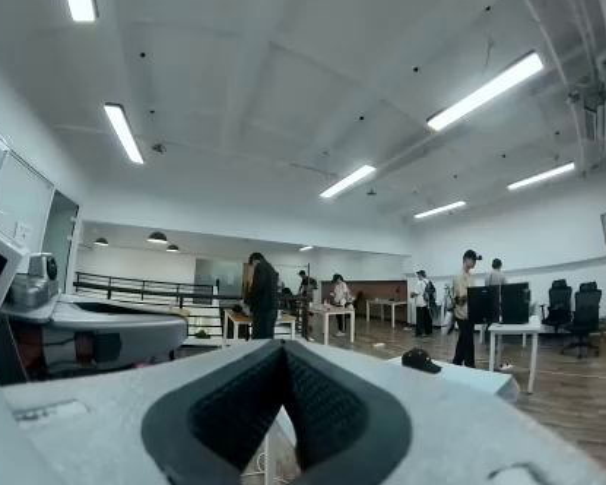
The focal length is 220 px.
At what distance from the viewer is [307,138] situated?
3376 millimetres

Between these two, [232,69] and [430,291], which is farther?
[430,291]

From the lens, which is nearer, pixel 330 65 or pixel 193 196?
pixel 330 65

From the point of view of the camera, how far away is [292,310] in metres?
4.97

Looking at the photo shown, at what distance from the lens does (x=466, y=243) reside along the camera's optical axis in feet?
15.67

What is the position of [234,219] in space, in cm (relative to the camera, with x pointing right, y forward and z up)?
(-130.4, 402.3, 42.6)

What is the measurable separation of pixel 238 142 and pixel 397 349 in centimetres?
489.1

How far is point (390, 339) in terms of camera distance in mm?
4665

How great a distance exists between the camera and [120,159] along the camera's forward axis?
3.17m

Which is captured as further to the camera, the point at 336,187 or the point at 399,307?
the point at 399,307

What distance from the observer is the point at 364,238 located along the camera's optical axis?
5439mm

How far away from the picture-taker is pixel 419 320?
4.89 metres

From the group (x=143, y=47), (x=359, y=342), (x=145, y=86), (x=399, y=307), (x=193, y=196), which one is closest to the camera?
(x=143, y=47)

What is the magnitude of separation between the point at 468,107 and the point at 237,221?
380.5cm

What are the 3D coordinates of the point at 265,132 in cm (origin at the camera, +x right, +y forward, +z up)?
(-59.7, 324.7, 177.9)

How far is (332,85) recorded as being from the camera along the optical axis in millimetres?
2321

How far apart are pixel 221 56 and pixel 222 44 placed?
0.16 meters

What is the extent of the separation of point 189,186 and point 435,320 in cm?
676.6

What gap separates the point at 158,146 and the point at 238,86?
4.105 feet

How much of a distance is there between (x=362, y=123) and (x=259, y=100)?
5.038 ft

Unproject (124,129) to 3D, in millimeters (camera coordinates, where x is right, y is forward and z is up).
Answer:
(-1898, 1746, 1203)

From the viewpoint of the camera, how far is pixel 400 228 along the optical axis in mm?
6123

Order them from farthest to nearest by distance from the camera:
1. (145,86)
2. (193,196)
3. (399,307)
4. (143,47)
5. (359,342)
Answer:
(399,307)
(359,342)
(193,196)
(145,86)
(143,47)
